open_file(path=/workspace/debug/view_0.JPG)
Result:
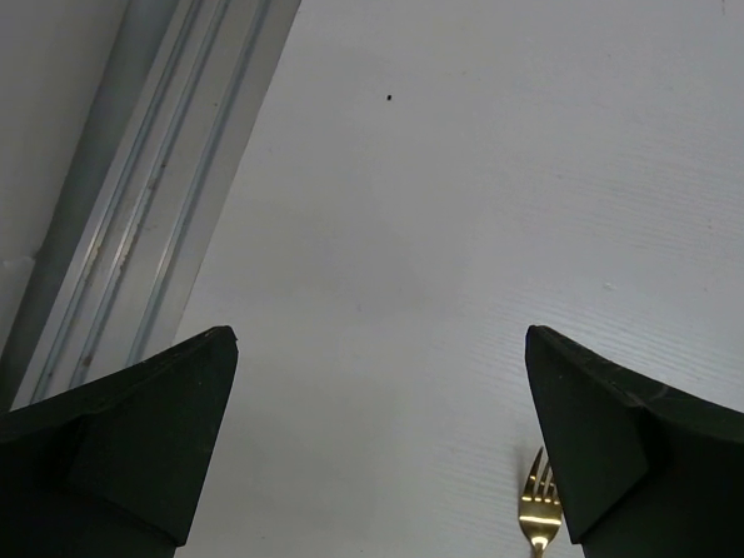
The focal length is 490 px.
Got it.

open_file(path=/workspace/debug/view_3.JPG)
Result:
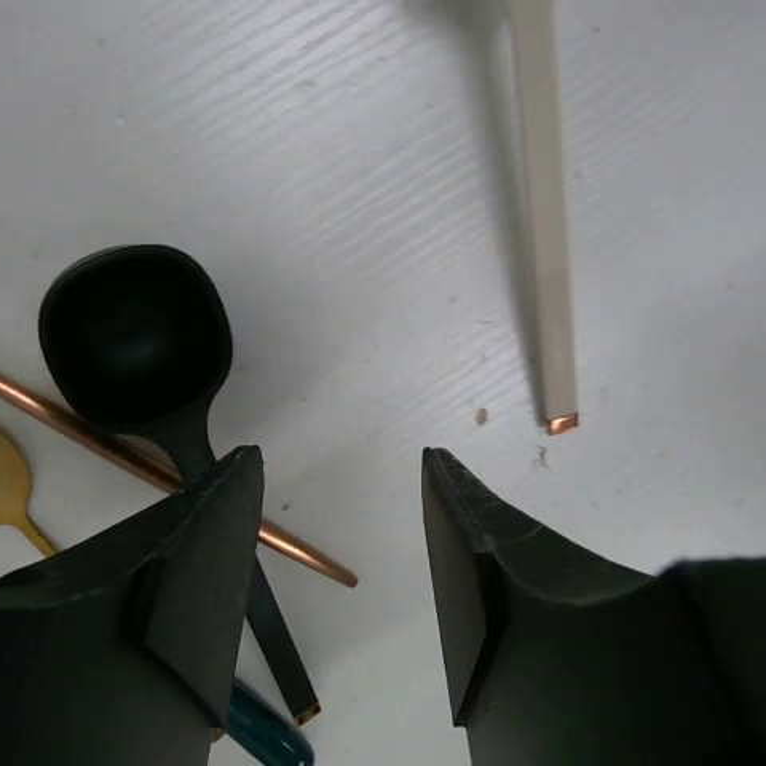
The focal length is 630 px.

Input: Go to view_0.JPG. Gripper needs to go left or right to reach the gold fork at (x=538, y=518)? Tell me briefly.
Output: The gold fork at (x=538, y=518)? right.
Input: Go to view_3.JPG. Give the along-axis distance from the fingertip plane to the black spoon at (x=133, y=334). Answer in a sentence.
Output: It's 1.1 inches.
